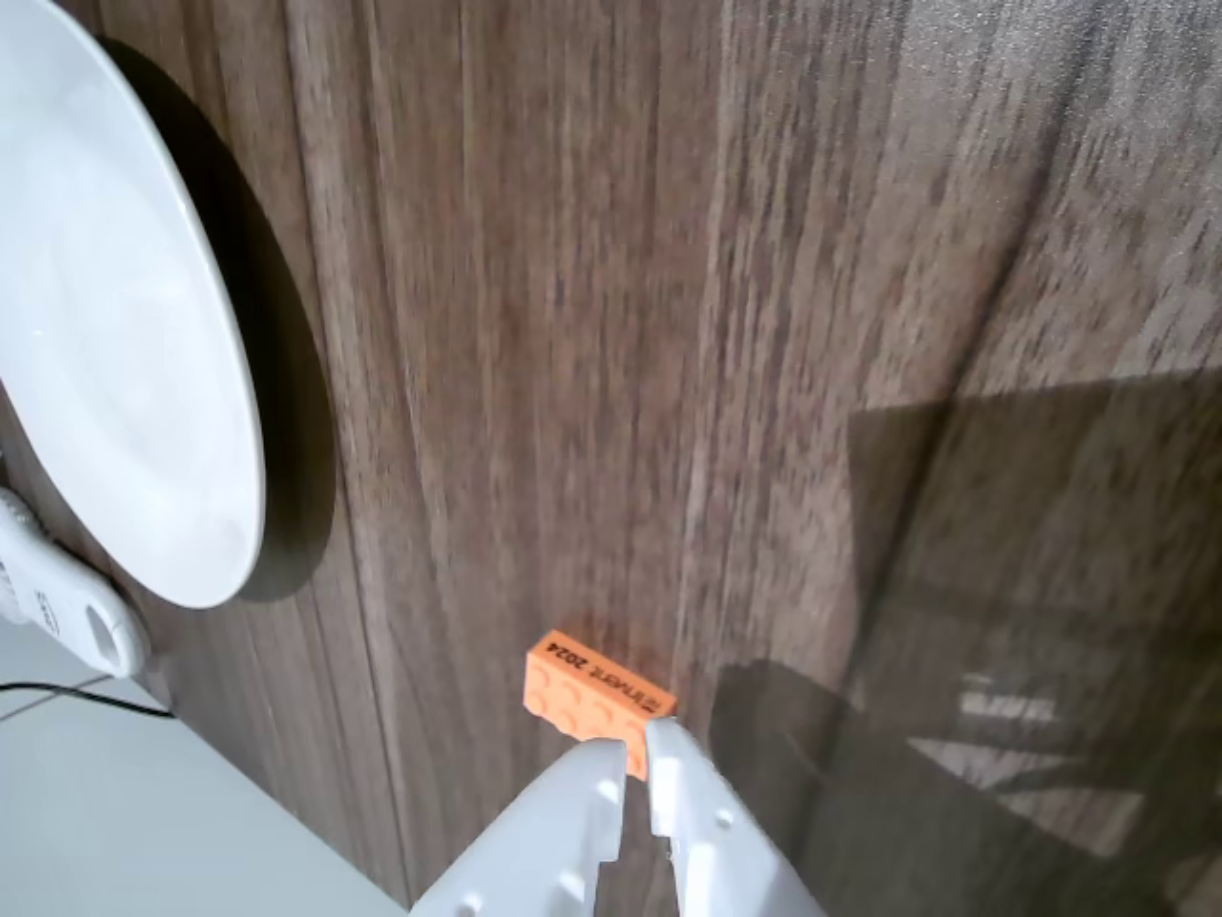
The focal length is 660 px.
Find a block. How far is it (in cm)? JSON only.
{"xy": [594, 682], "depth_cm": 15.3}
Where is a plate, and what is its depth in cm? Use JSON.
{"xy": [113, 362], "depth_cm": 25.2}
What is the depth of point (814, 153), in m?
0.096
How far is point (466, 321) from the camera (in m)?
0.149
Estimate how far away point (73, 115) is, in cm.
18.6
